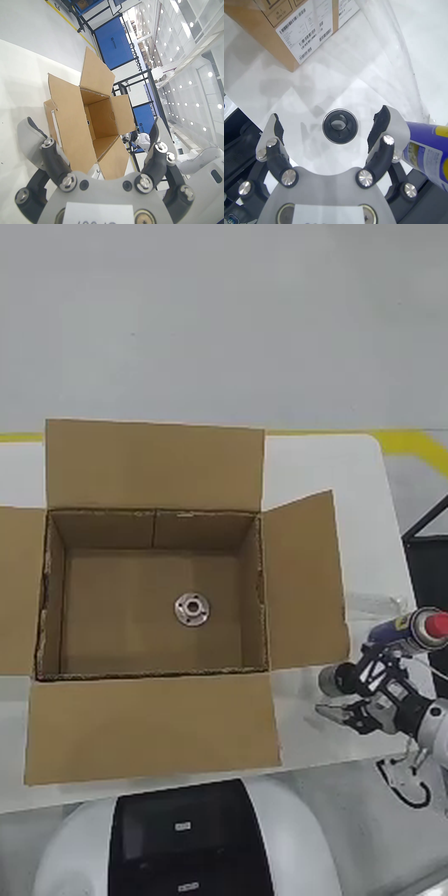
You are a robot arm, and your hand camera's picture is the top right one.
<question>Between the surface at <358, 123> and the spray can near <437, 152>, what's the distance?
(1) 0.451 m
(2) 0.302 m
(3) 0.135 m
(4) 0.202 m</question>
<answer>3</answer>
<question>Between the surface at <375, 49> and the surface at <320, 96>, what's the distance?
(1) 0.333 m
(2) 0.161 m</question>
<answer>2</answer>
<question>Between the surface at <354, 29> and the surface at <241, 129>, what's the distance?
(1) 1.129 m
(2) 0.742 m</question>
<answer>2</answer>
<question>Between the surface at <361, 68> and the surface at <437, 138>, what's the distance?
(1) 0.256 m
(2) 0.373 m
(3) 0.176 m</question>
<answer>3</answer>
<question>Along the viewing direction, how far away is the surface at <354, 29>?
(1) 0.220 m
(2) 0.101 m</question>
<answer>1</answer>
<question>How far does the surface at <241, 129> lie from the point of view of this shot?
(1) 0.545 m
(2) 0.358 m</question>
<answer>1</answer>
